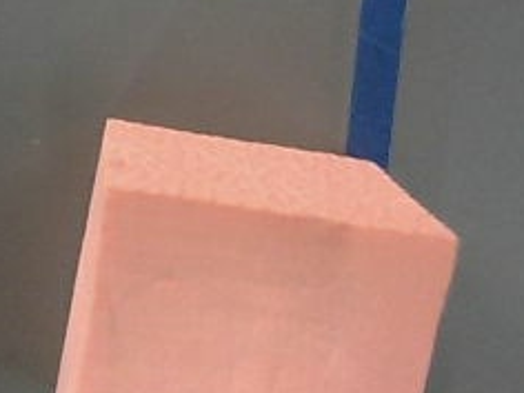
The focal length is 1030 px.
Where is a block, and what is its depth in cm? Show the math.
Position in the image: (260, 298)
Endpoints: (68, 332), (423, 392)
Apparent size = √((423 − 68)² + (392 − 332)²) = 360 px
True size ≈ 5.3 cm
Depth = focal length × true size ÷ apparent size = 1030 × 5.3 ÷ 360 = 15.2 cm
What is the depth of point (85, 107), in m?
0.211
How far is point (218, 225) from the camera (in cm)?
14.6
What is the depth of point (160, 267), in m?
0.146
